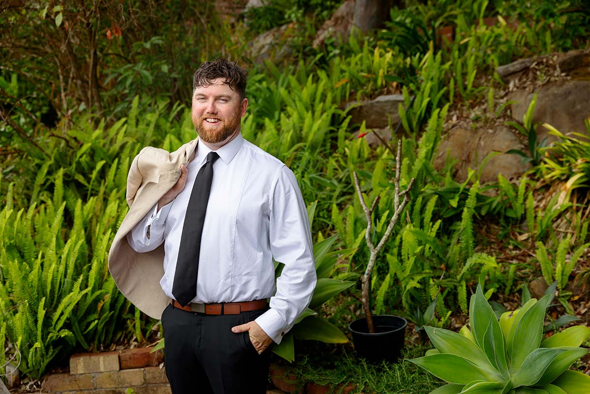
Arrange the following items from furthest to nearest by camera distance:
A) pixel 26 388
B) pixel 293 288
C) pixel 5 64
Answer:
pixel 5 64
pixel 26 388
pixel 293 288

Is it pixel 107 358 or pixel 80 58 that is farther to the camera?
pixel 80 58

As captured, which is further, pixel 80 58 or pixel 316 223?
pixel 80 58

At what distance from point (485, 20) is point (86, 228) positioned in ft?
18.1

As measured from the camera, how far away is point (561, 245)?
3.53m

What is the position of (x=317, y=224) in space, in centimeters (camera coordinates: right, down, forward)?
(18, 22, 431)

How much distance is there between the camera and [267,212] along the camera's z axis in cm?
212

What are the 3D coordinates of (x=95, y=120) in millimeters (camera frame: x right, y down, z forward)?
(-2255, -865, 6090)

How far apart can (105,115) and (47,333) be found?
340 cm

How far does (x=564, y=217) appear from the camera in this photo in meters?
3.99

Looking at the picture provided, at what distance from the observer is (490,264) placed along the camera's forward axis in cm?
329

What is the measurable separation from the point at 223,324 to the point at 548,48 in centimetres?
494

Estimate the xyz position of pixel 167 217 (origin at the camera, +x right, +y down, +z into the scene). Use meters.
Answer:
(-0.52, 0.08, 2.20)

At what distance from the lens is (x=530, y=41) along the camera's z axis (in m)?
5.74

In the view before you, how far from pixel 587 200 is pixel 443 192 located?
3.59 ft

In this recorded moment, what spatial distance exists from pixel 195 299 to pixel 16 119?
547 centimetres

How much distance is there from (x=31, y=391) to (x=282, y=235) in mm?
2209

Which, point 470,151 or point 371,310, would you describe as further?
point 470,151

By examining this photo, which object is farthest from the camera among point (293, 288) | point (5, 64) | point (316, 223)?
point (5, 64)

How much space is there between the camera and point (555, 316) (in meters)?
3.40

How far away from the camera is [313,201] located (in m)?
4.41

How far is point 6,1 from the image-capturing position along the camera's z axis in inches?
182

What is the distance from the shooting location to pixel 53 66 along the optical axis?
20.4 feet
